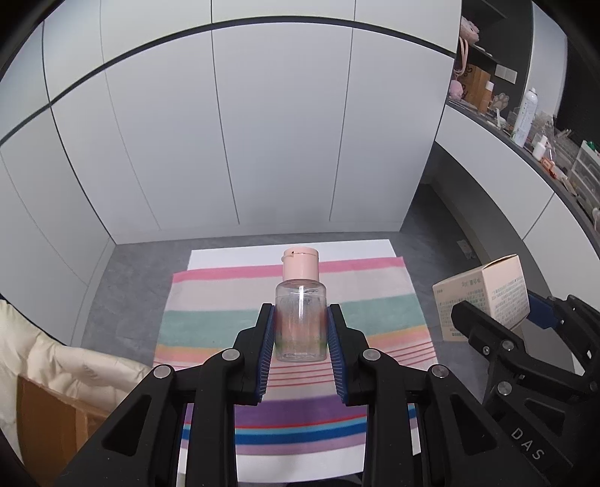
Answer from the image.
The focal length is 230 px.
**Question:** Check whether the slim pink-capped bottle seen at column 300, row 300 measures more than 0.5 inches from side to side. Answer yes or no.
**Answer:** Yes

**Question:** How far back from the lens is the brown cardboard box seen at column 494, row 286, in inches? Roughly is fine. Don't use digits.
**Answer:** Four inches

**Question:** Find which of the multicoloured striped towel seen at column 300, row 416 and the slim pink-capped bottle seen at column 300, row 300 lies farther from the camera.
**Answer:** The multicoloured striped towel

